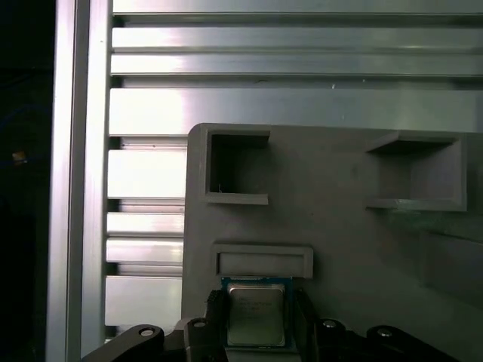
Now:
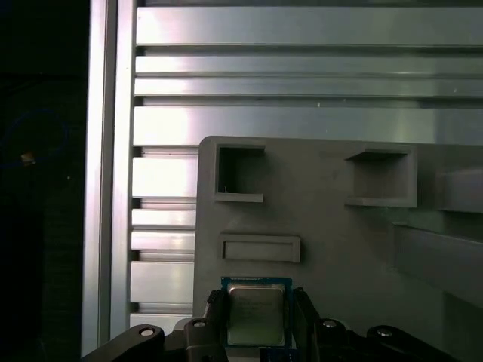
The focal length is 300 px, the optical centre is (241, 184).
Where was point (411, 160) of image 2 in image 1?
[458, 151]
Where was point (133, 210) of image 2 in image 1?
[109, 214]
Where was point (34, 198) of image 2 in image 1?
[25, 199]
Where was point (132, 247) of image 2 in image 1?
[108, 259]
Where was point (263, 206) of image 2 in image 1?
[267, 209]
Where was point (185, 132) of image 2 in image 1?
[171, 119]
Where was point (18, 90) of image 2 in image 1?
[8, 86]
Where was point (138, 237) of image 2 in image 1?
[115, 247]
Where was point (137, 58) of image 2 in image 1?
[114, 30]
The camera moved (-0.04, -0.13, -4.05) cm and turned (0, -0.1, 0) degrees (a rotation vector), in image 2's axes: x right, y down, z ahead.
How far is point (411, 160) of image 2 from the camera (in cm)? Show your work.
Match in image 1: (458, 151)
Lens distortion: small
With the camera's turn undone = (458, 151) rotated by (0, 0.1, 0) degrees = (459, 151)
Shift in x = 459 - 411 = 48 px
Pixels from centre = 459 - 241 = 218 px
Depth = (focal length × move right - pixels from centre × move ahead) / shift = (300 × (-0.04) - 218 × (-4.05)) / 48 = (-12 - (-882.9)) / 48 = 870.9 / 48 = 18.1 cm
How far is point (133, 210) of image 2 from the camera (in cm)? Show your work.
Match in image 1: (109, 214)
Lens distortion: small
With the camera's turn undone = (109, 214) rotated by (0, 0.1, 0) degrees = (110, 214)
Shift in x = 110 - 133 = -23 px
Pixels from centre = 110 - 241 = -131 px
Depth = (focal length × move right - pixels from centre × move ahead) / shift = (300 × (-0.04) - (-131) × (-4.05)) / (-23) = (-12 - 530.55) / (-23) = -542.55 / (-23) = 23.6 cm
